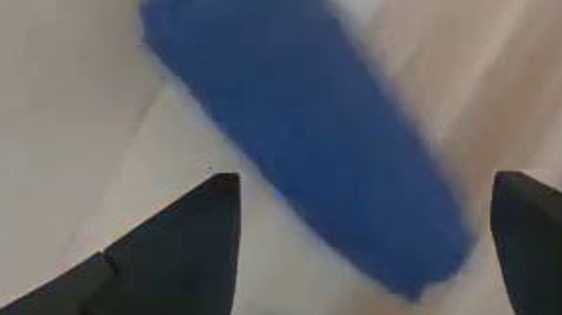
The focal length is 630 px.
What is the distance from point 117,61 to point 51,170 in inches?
1.32

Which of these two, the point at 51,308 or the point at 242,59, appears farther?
the point at 242,59

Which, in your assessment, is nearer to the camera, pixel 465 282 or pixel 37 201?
pixel 37 201

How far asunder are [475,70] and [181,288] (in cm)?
14.6

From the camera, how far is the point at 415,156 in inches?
6.57

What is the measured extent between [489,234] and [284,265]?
73 mm

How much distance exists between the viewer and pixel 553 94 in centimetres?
20.7

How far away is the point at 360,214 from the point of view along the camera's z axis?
0.532 ft

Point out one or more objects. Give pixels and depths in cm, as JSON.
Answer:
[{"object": "navy roll", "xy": [306, 131], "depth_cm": 15.2}]

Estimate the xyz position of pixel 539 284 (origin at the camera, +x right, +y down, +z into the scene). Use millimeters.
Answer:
(36, 18, 88)

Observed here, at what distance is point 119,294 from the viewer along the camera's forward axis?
0.218 ft

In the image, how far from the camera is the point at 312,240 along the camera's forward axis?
0.652ft

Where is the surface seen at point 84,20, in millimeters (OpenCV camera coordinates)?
(-49, -34, 156)

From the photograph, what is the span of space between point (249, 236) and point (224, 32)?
73 mm

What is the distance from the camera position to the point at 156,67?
0.165m

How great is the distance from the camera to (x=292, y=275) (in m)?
0.201

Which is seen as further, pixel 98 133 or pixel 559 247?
pixel 98 133

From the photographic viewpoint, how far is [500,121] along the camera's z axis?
0.669ft
